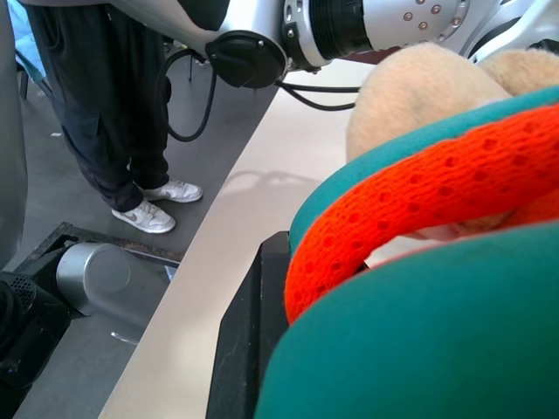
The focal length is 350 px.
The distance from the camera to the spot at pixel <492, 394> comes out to 5.0 cm.
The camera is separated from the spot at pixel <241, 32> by 25.4 cm.
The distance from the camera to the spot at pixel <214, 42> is 26.7 cm.
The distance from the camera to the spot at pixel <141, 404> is 26.8 cm.
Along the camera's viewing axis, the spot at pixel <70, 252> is 37.3 cm out.
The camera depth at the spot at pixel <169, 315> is 33.7 cm.
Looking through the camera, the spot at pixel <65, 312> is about 33.7 cm away.
